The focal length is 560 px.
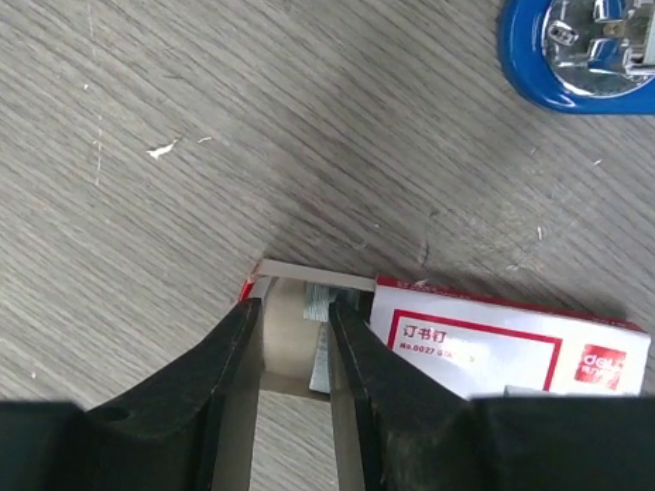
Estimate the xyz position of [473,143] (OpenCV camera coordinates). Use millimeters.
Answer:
(36, -25, 140)

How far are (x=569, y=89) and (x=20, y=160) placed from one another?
14.4 cm

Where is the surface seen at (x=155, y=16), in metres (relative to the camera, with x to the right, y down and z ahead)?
(-0.043, -0.057, 0.136)

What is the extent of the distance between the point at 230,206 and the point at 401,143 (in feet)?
0.160

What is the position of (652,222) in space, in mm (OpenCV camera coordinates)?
(82, -6, 142)

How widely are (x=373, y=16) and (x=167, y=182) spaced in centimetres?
6.9

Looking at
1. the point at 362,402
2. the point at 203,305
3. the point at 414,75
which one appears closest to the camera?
the point at 362,402

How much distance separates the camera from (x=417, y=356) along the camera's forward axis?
143 mm

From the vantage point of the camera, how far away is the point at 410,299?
0.461 ft

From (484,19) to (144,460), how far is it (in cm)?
12.2

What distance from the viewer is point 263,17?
0.441ft

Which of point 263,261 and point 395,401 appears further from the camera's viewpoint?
point 263,261

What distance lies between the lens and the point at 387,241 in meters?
0.150

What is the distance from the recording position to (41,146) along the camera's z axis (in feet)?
0.493

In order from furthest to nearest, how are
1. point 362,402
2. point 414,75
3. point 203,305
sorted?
point 203,305 → point 414,75 → point 362,402

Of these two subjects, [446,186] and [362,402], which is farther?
[446,186]

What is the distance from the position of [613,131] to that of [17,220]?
163 millimetres

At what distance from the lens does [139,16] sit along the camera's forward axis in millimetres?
137

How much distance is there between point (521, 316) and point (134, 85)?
116mm

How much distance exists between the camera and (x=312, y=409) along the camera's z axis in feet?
0.557

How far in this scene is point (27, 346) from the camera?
6.80 inches

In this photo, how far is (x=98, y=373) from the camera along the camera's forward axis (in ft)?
0.569

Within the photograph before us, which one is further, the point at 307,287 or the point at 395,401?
the point at 307,287
